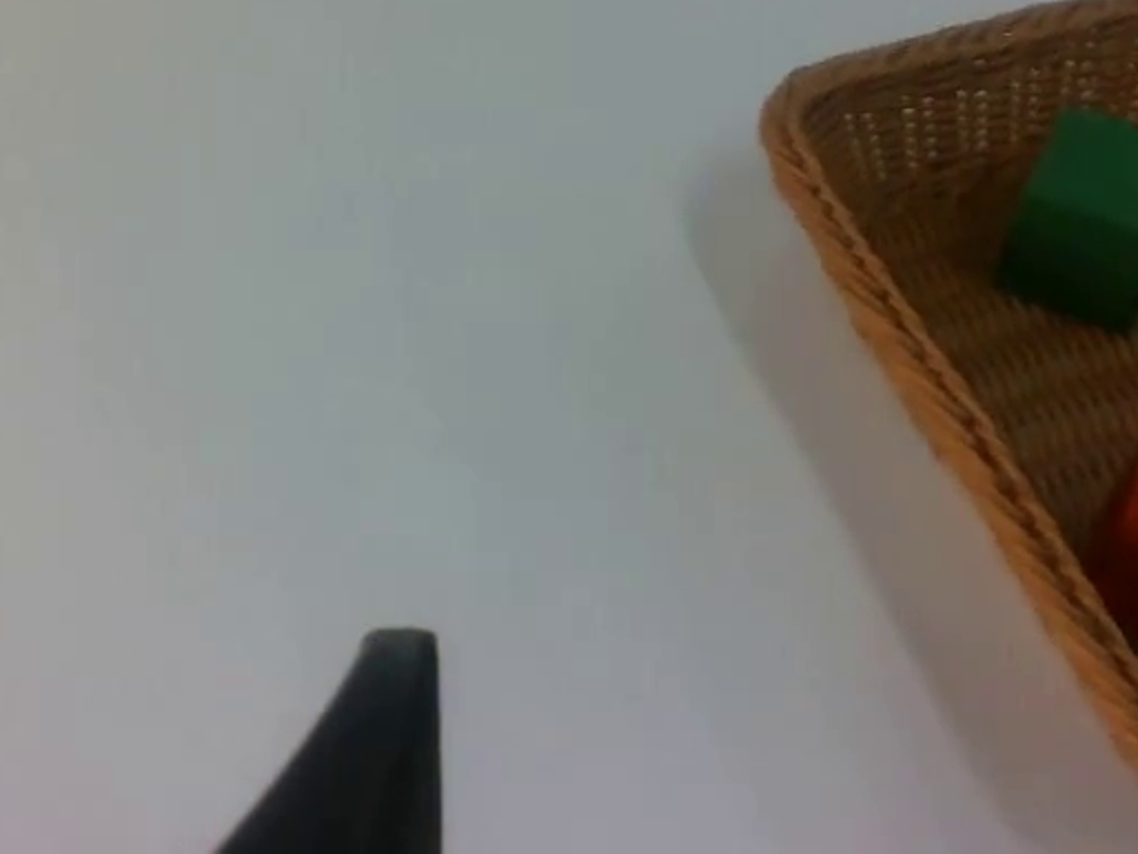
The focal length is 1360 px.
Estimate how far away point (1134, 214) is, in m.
0.447
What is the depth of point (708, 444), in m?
0.475
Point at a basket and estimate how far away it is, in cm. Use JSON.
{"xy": [901, 145], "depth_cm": 51.5}
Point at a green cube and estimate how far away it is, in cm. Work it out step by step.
Position in the image: (1090, 242)
Edges: (1065, 311), (1132, 125)
Apparent span = √((1132 − 1065)² + (311 − 125)²) = 198 px
True span ≈ 6.7 cm
Distance = focal length × true span ÷ apparent span = 1360 × 6.7 ÷ 198 = 46.0 cm
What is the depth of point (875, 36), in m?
0.609
